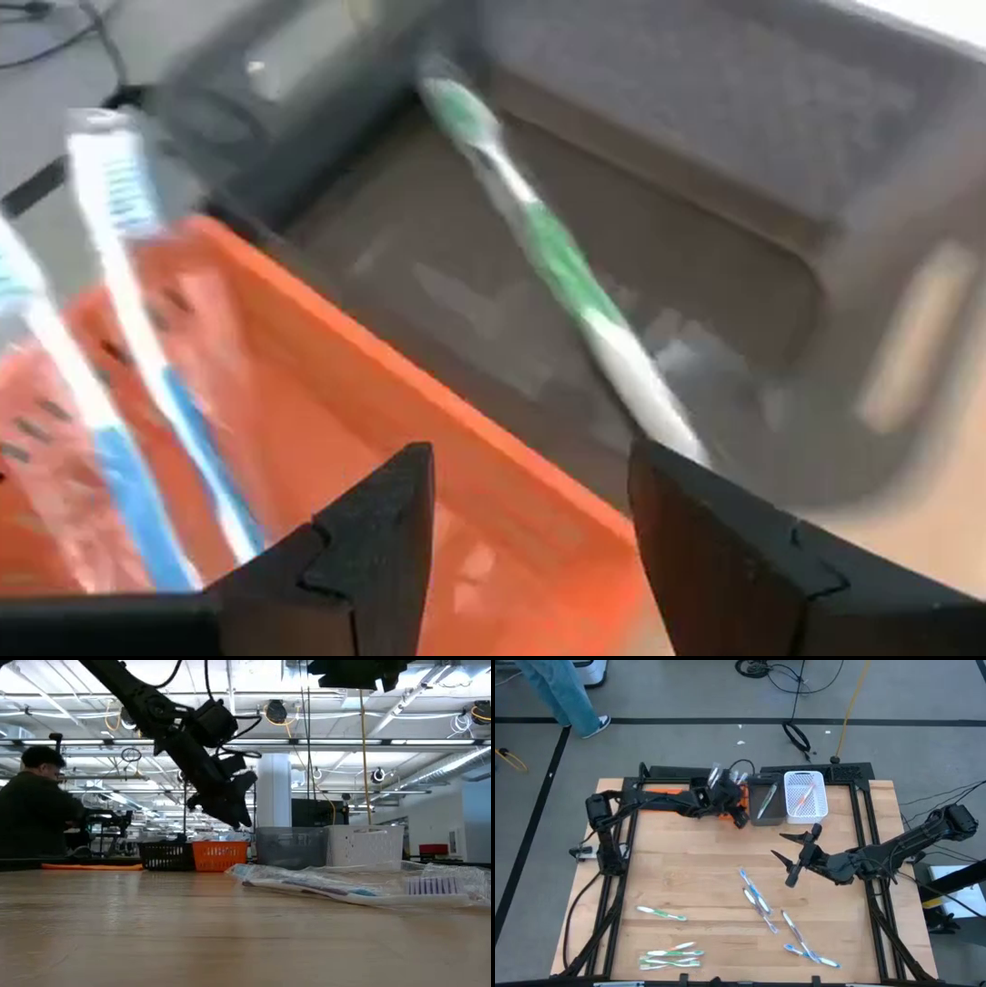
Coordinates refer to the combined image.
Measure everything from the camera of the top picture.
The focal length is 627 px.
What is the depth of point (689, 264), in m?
0.229
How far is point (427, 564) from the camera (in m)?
0.094
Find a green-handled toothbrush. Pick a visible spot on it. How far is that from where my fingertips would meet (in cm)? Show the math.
Where the fingertips would meet: pixel (528, 462), depth ≈ 11.0 cm
Green-handled toothbrush: pixel (553, 270), depth ≈ 21.3 cm
Forward = object depth - fingertip depth = 21.3 - 11.0 = 10.3 cm
Right of the fingertips ≈ 1.8 cm
Down from the fingertips ≈ -4.7 cm
Total distance = √(forward² + right² + down²) = √(10.3² + 1.8² + (-4.7)²) = 11.5 cm
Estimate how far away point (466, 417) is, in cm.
14.2
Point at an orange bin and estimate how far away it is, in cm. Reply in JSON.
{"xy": [330, 404], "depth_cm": 19.8}
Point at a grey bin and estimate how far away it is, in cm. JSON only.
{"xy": [813, 230], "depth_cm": 22.5}
